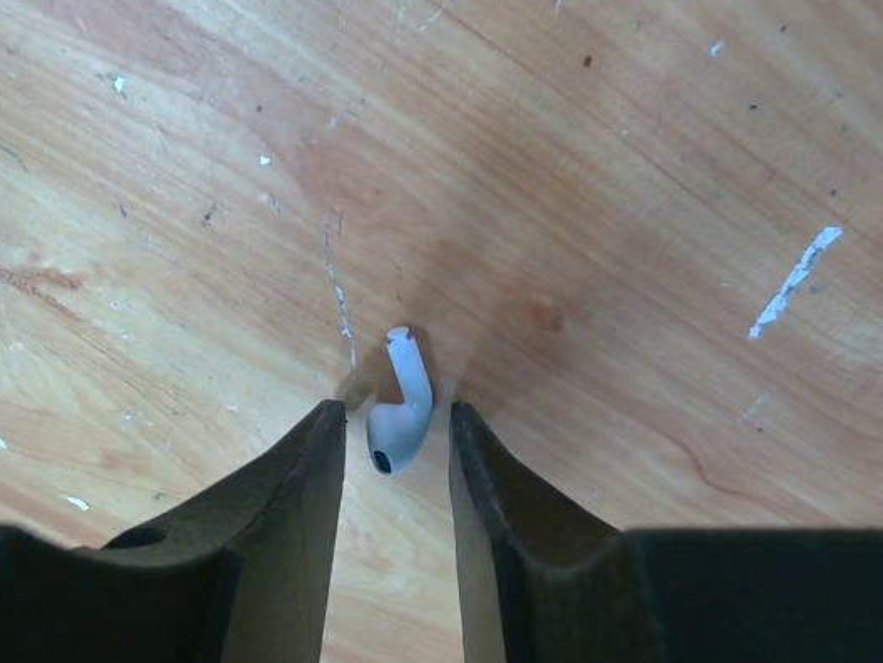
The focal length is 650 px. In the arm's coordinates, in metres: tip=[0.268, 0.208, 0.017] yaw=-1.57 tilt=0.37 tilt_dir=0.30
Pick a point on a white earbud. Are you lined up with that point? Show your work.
White earbud: at (398, 426)
Where the gripper would land: (396, 420)
Offset right in the image ≈ 0.000 m
Offset up in the image ≈ -0.002 m
Image right, in the arm's axes = (cos(yaw), sin(yaw)) = (cos(-1.57), sin(-1.57)) = (0.001, -1.000)
Image up, in the arm's axes = (-sin(yaw), cos(yaw)) = (1.000, 0.001)
Move = offset right × image right + offset up × image up = 0.000 × (0.001, -1.000) + (-0.002) × (1.000, 0.001) = (-0.002, 0.000) m
Target = tip + move = (0.268, 0.208) + (-0.002, 0.000) = (0.266, 0.208) m
Distance to move = √((-0.002)² + 0.000²) = 0.002 m
Lined up (within 0.02 m)? 0.002 < 0.02, so yes
